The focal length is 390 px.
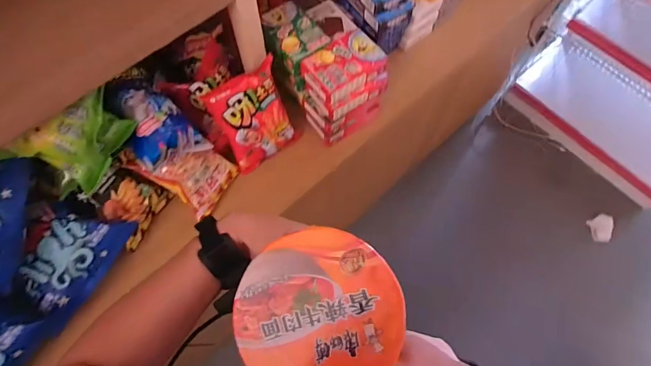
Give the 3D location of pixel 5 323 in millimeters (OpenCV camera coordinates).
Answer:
(-495, 218, 597)

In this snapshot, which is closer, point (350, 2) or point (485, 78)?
point (350, 2)

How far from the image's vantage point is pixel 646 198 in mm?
1438

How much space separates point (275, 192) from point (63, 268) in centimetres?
38.2

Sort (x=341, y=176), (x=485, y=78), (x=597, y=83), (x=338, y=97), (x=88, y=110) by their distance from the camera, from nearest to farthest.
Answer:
1. (x=88, y=110)
2. (x=338, y=97)
3. (x=341, y=176)
4. (x=485, y=78)
5. (x=597, y=83)

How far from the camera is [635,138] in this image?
5.290 ft

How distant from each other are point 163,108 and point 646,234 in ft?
5.602

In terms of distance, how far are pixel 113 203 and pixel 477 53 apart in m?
0.960

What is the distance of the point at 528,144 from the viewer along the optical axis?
5.459 feet

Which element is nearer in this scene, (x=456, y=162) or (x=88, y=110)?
(x=88, y=110)

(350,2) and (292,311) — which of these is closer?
(292,311)

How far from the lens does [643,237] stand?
57.41 inches

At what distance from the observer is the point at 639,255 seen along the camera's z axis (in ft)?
4.781

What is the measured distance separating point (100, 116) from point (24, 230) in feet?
0.789

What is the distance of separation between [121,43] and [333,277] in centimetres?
73.6

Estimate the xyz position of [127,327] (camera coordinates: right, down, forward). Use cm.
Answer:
(-18.3, 13.4, 35.8)

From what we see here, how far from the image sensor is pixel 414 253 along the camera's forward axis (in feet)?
4.653

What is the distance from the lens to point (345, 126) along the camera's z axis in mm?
791

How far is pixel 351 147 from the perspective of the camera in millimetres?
844

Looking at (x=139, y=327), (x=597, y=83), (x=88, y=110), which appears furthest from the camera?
(x=597, y=83)

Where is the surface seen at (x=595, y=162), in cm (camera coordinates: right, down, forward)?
(106.9, -8.2, 154.6)

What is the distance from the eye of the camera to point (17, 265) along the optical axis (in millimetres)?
615

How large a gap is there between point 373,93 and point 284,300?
53.7 cm
